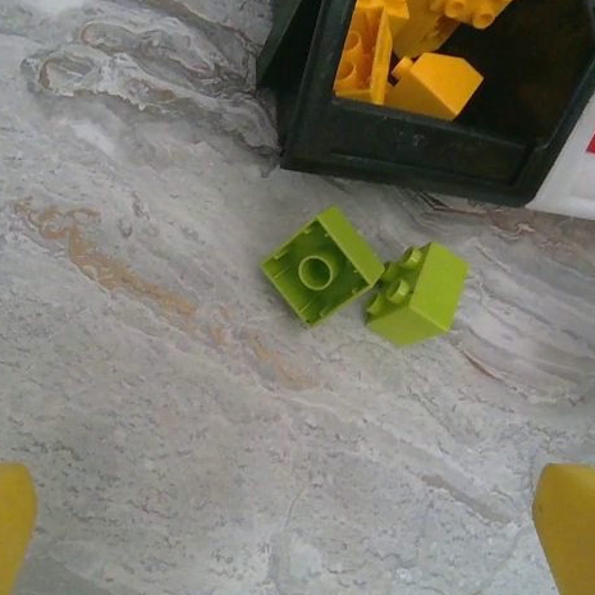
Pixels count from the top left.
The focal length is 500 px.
- With the wrist camera held in place, toward which side should the yellow-orange lego at [436, 86] be moved to centre it horizontally in the image?
= left
- Answer left or right: which side of the orange lego at [362, 73] is the hand on in the photo?
= left
- Relative to the lime green brick at [325, 268], tell me if the yellow-orange lego at [436, 86] is right or left in the image.
= right
- vertically in the picture, does the yellow-orange lego at [436, 86] go down or up to reach the lime green brick at [325, 268]?
= down
